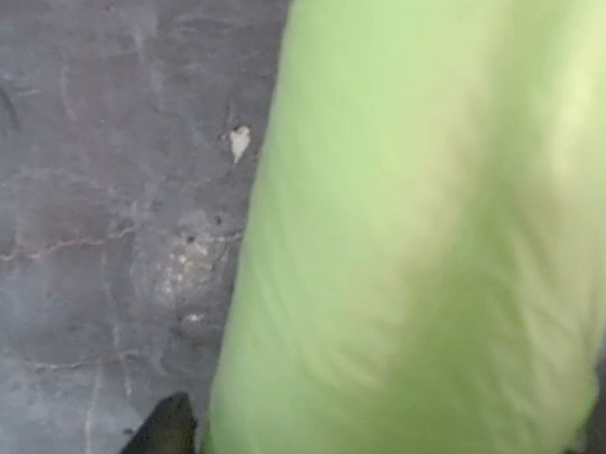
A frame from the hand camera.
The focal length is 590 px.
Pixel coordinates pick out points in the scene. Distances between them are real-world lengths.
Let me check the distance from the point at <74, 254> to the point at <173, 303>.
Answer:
Roughly 0.02m.
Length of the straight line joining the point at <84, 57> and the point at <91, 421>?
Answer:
Roughly 0.07m.
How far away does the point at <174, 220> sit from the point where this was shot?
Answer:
Roughly 0.12m.
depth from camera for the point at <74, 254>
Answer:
Roughly 0.12m.
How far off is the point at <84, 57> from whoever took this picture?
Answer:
Roughly 0.11m.
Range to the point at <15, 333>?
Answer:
Roughly 0.13m.
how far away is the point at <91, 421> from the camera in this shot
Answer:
Roughly 0.13m.
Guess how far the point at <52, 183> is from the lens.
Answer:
Roughly 0.12m.
